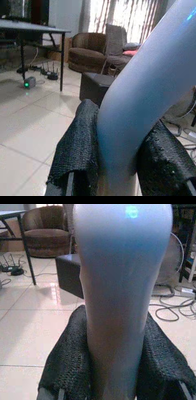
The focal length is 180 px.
Question: What is the distance between the camera and the surface at (73,326)?
Answer: Approximately 6.7cm.

Question: Would you say the surface at (111,375) sits under 3.9cm away from the camera?
Answer: No

Question: Estimate, in the real 3D scene, the distance from the surface at (111,375) to the surface at (13,374).
Answer: roughly 91.6cm

